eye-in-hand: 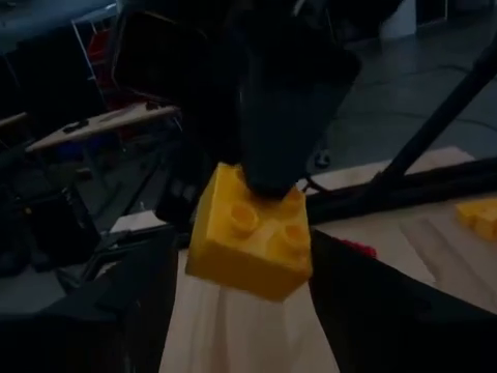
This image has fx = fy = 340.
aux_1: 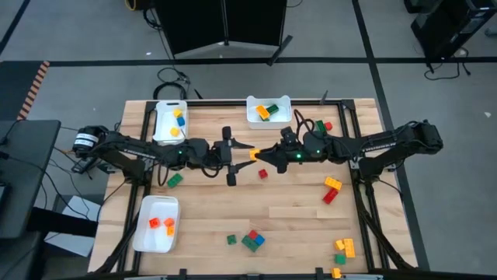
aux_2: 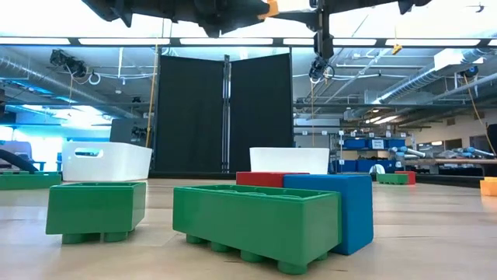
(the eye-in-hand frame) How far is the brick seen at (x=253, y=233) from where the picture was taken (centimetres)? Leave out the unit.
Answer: 8.9
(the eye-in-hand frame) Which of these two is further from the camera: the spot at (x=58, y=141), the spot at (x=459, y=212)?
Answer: spot at (x=58, y=141)
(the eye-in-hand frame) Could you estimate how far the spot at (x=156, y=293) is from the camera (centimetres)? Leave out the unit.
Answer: 7.7
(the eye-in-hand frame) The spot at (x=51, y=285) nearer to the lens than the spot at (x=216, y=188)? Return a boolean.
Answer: false
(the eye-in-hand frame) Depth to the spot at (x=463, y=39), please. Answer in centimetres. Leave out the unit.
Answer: 509.4
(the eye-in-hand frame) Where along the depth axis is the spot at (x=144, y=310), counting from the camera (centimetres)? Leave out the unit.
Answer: 6.9
